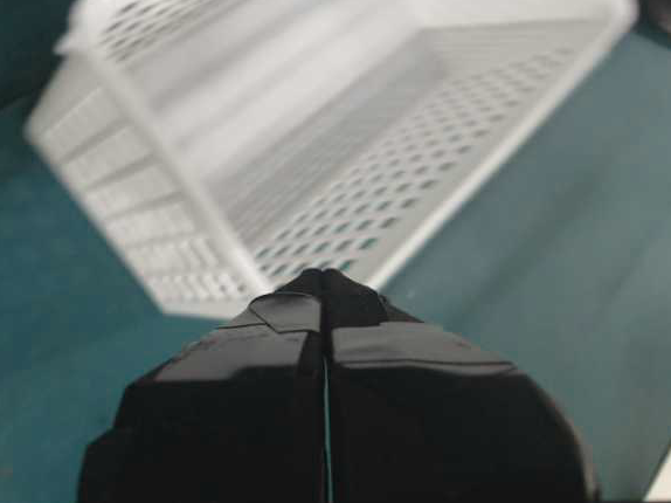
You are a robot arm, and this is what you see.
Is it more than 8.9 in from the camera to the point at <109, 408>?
Yes
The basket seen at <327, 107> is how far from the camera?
17.4 in
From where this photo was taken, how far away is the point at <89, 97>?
10.4 in
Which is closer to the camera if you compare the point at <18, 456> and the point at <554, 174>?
The point at <18, 456>
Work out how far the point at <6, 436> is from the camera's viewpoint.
12.5 in
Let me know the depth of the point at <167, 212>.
11.0 in
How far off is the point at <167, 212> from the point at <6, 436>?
5.0 in
